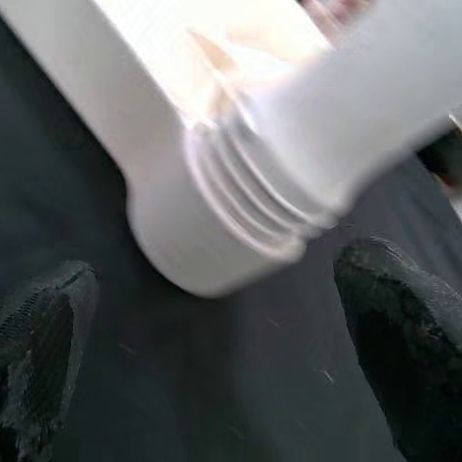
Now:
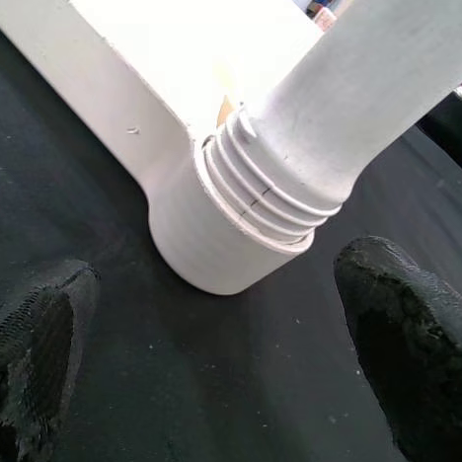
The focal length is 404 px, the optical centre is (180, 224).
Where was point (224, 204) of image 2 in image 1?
[216, 203]
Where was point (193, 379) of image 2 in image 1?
[169, 383]
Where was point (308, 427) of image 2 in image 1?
[279, 432]
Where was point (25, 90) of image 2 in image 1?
[1, 57]
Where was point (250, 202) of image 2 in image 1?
[242, 203]
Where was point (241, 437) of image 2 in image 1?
[214, 444]
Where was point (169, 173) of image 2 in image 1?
[156, 163]
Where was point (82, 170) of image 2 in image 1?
[61, 152]
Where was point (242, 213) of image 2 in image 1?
[233, 213]
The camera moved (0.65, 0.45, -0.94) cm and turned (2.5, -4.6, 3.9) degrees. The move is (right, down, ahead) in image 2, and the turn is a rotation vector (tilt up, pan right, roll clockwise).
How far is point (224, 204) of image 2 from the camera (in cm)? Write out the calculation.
Match in image 1: (216, 203)
Lens distortion: small
Without the rotation = (216, 203) rotated by (-2.5, 4.6, -3.9) degrees = (248, 217)
Disparity in x = 248 - 224 = 24 px
Pixels from centre = 248 - 180 = 68 px
Depth = (focal length * move right - pixels from centre * move ahead) / disparity = (404 * 0.65 - 68 * (-0.94)) / 24 = (262.6 - (-63.92)) / 24 = 326.52 / 24 = 13.6 cm
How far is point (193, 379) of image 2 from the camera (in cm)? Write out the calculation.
Match in image 1: (169, 383)
Lens distortion: small
Without the rotation = (169, 383) rotated by (-2.5, 4.6, -3.9) degrees = (213, 403)
Disparity in y = 403 - 379 = 24 px
Pixels from centre = 403 - 224 = 179 px
Depth = (focal length * move down - pixels from centre * move ahead) / disparity = (404 * 0.45 - 179 * (-0.94)) / 24 = (181.8 - (-168.26)) / 24 = 350.06 / 24 = 14.6 cm
